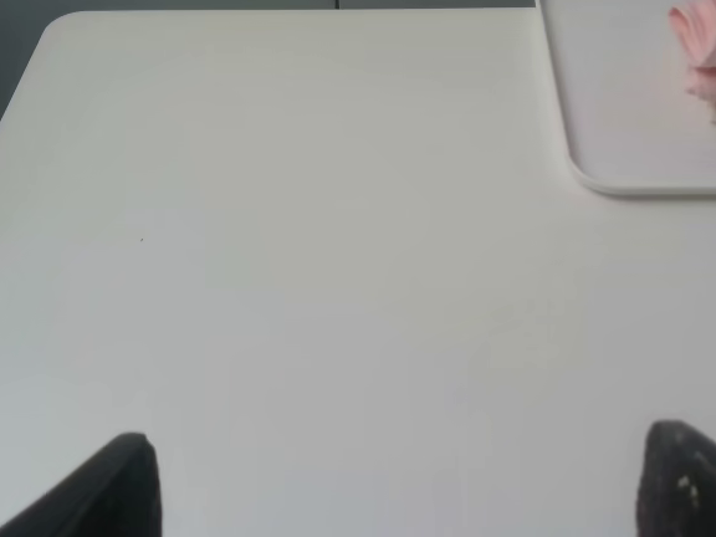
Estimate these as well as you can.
**Question:** which one closer to camera, the surface at (403, 41) or the surface at (214, 301)?
a. the surface at (403, 41) b. the surface at (214, 301)
**Answer:** b

**Question:** What's the camera depth reading for the surface at (468, 445)?
a. 6 in b. 9 in c. 15 in d. 4 in
**Answer:** c

**Question:** I want to know how far the surface at (260, 52) is from the camera.
a. 23 in b. 11 in
**Answer:** a

**Question:** Depth comparison between the surface at (149, 344) and the surface at (582, 24): which is farther?
a. the surface at (582, 24) b. the surface at (149, 344)
**Answer:** a

**Question:** what's the real distance the surface at (236, 398) to the surface at (468, 445)
a. 3 in b. 8 in c. 5 in
**Answer:** c

**Question:** Depth estimate for the surface at (236, 398), please.
a. 16 in b. 7 in
**Answer:** a

**Question:** I'd like to know the distance between the surface at (582, 24) and the surface at (260, 52).
a. 15 in b. 10 in
**Answer:** b

